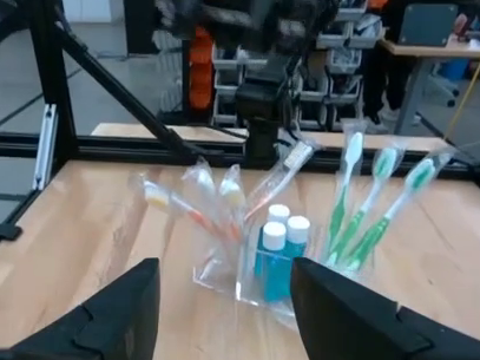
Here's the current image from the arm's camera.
Seen from the camera, the toothbrush at <383, 169> lies at a depth of 36.9cm.
To bring the tool in line with the toothbrush at <383, 169>, nudge it right.
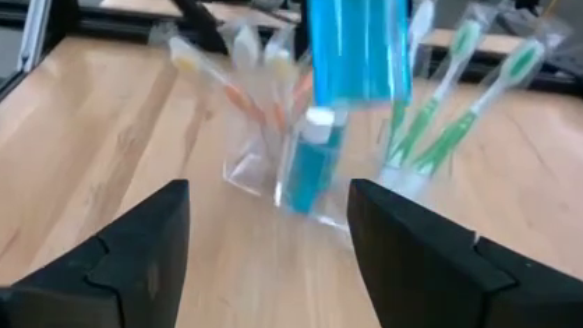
Seen from the camera, the toothbrush at <519, 66> lies at a depth of 32.1cm.
To bring the tool in line with the toothbrush at <519, 66>, nudge it right.
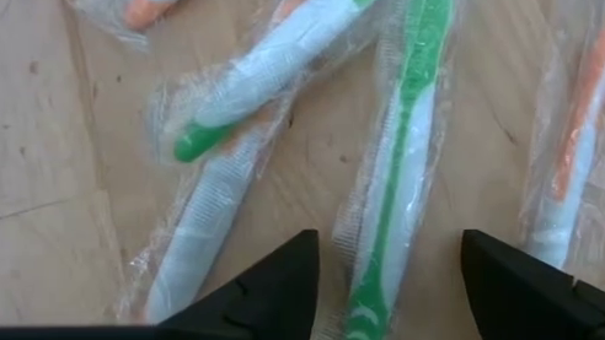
Seen from the camera, the toothbrush at <400, 185> lies at a depth of 9.9cm.
